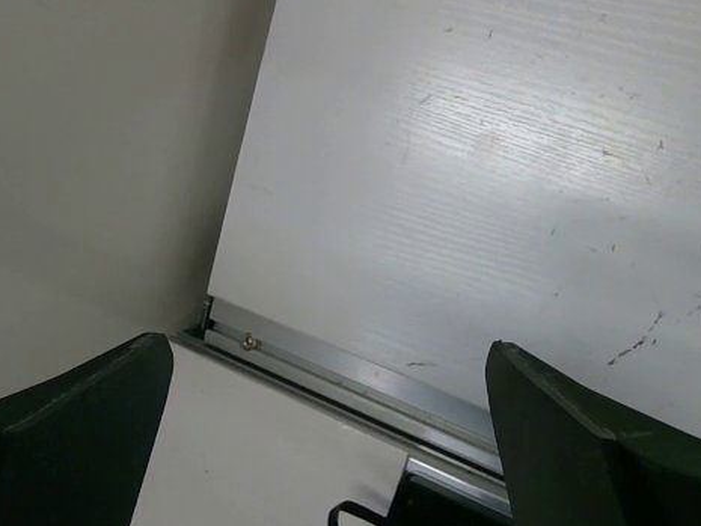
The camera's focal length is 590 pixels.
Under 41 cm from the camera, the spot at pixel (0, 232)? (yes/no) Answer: Yes
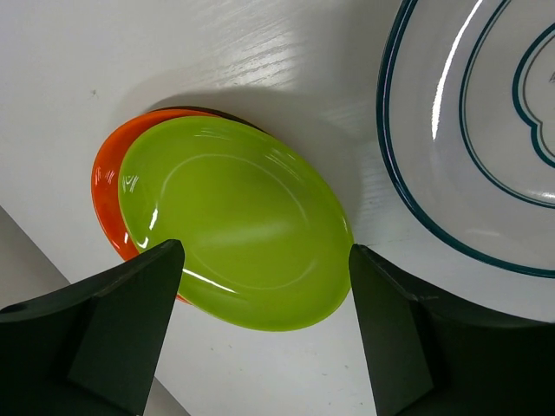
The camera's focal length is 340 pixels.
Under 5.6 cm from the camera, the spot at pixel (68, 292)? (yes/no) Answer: No
